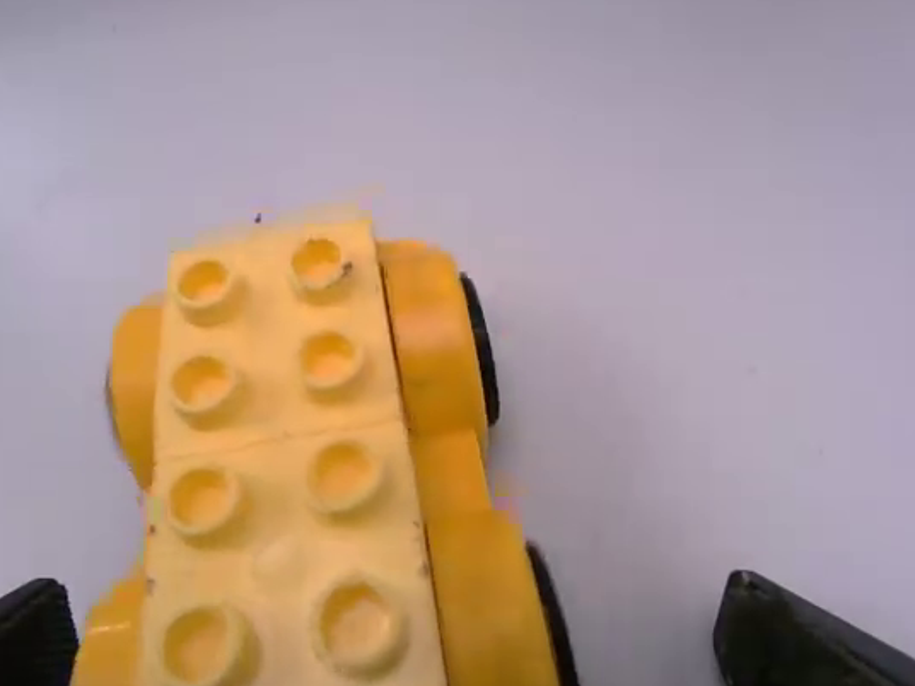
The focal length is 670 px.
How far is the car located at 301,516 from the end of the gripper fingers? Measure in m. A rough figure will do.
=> 0.03 metres.
